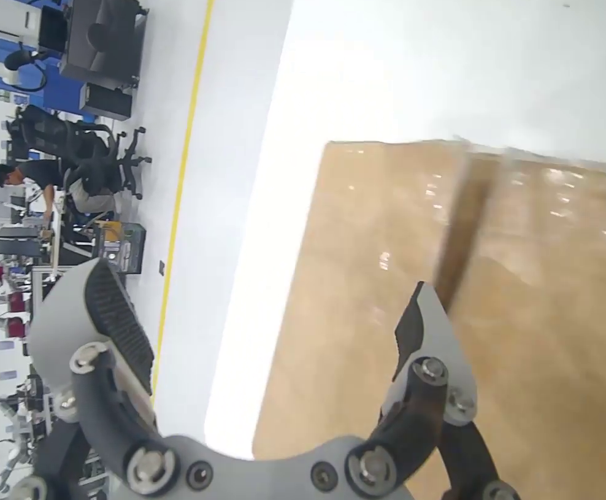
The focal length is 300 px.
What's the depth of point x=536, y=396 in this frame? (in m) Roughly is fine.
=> 0.14
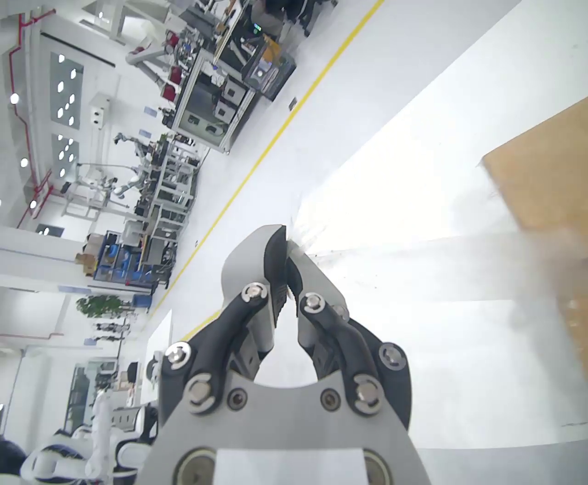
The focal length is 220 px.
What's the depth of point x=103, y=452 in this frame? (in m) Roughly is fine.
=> 1.06
